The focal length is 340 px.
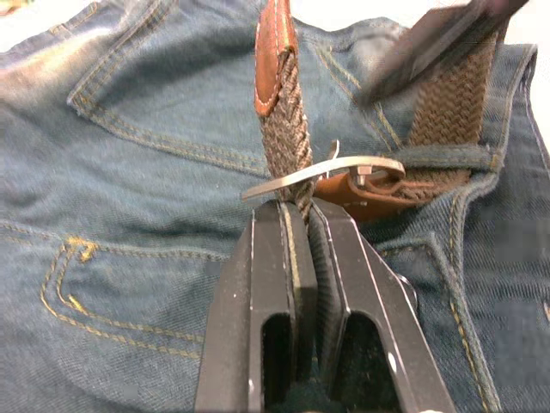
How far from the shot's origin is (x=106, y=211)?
16.6 cm

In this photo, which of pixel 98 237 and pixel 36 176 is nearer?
pixel 98 237

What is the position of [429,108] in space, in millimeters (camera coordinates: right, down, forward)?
(69, -43, 151)

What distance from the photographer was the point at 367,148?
0.563ft

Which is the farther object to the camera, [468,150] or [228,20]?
[228,20]

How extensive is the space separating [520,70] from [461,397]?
0.178 metres

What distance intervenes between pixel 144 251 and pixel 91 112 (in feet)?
0.431

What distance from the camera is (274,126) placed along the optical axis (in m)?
0.093

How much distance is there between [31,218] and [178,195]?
0.081 meters

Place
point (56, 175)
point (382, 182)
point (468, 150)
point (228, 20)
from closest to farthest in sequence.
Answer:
point (382, 182)
point (468, 150)
point (56, 175)
point (228, 20)

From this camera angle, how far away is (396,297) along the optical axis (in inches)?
2.40

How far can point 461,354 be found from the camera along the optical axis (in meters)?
0.090

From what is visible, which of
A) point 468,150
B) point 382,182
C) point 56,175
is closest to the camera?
point 382,182

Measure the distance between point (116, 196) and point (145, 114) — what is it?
72 mm

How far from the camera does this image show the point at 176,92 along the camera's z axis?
0.766 ft

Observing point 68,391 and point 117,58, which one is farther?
point 117,58

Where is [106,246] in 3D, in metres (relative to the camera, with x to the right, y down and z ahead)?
(-0.074, 0.018, 0.148)

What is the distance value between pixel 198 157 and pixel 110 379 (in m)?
0.115

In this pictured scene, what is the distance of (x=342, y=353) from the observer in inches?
2.42

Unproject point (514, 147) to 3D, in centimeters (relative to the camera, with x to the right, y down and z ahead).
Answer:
(11.6, -2.8, 16.2)

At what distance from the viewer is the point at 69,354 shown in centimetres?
12.2

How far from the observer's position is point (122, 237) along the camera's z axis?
0.496 feet
